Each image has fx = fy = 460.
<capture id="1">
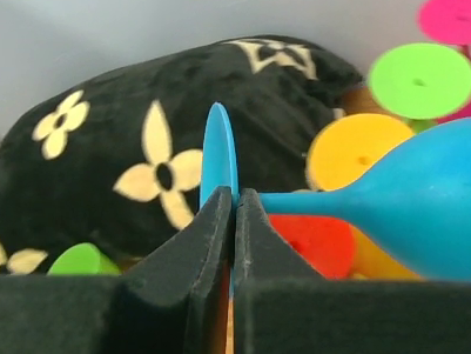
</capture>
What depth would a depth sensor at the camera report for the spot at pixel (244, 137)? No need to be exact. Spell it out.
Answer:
fifty-six centimetres
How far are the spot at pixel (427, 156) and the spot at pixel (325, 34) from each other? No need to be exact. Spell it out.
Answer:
sixty-four centimetres
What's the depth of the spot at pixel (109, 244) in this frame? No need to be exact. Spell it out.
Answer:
sixty-eight centimetres
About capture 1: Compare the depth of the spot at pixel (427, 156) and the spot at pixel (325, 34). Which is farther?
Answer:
the spot at pixel (325, 34)
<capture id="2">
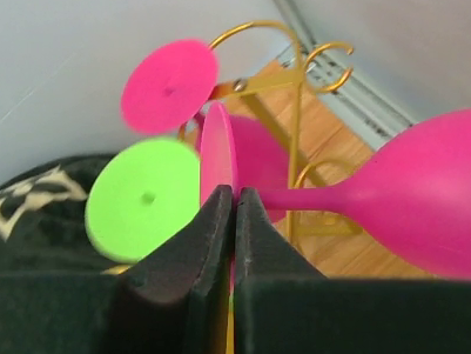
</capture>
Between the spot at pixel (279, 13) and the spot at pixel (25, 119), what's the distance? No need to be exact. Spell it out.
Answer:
forty-one centimetres
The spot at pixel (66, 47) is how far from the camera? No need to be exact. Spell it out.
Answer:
sixty centimetres
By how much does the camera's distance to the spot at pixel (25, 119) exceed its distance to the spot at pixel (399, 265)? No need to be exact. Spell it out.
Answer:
twelve centimetres
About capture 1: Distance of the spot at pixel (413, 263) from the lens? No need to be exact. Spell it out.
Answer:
seventeen centimetres
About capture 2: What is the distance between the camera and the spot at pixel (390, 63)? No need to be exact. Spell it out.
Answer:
fifty-five centimetres
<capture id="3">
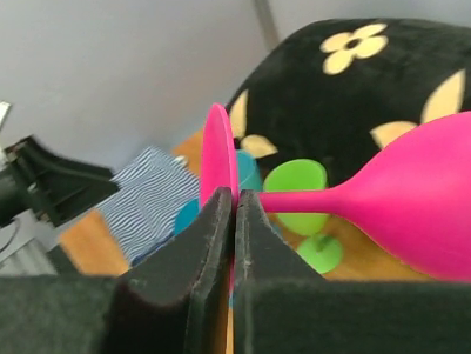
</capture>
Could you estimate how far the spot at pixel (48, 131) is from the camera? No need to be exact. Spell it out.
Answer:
ninety-one centimetres
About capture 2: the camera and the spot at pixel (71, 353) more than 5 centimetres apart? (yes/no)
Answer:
no
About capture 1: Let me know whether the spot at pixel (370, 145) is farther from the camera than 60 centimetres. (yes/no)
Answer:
no
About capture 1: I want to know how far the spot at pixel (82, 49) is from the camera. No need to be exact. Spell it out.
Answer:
eighty-six centimetres
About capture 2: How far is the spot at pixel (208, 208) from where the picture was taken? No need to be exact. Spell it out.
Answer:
twelve centimetres
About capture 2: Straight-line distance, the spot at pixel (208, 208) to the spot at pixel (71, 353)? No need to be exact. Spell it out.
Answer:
nine centimetres
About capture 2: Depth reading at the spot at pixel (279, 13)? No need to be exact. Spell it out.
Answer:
seventy-one centimetres
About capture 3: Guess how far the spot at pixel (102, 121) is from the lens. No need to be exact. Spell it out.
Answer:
ninety-seven centimetres
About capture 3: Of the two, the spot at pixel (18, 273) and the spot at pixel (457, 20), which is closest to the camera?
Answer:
the spot at pixel (457, 20)
